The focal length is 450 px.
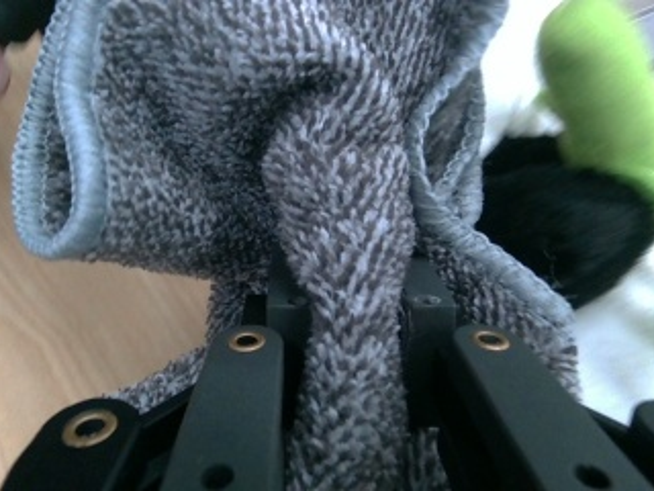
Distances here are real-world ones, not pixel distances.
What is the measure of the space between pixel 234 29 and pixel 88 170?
0.035m

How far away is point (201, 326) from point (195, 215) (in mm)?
88

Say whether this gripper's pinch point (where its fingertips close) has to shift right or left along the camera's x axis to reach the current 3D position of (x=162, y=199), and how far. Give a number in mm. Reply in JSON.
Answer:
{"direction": "left", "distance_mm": 35}

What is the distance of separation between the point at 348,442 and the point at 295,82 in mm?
60

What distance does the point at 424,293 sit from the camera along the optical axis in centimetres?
7.9

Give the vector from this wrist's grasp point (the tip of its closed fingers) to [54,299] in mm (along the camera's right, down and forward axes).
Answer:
(-103, 13, 45)

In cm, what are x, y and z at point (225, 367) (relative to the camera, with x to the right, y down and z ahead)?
(-1.5, 1.8, 6.4)

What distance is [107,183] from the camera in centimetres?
7.7

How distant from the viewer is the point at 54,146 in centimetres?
8.3

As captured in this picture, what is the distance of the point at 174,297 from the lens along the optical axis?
17.0cm

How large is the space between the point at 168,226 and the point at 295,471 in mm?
50

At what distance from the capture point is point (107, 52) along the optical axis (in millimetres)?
75

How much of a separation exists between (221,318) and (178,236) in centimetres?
2.5

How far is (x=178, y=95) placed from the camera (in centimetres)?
8.0

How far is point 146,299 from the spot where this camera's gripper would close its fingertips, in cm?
9.2

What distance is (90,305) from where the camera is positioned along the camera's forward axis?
0.160 meters

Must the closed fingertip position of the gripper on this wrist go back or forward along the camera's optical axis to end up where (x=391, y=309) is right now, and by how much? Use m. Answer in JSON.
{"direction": "back", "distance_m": 0.037}

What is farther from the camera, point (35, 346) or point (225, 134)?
point (35, 346)

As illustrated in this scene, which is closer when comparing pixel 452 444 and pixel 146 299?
pixel 452 444

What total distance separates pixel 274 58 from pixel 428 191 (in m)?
0.038

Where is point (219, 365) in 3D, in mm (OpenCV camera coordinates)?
(-16, 18, 64)

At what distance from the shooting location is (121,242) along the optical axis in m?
0.082

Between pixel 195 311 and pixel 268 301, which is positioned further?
pixel 195 311

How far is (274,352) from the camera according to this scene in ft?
0.223

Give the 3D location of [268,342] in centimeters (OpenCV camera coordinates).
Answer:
(-0.9, 1.5, 7.1)
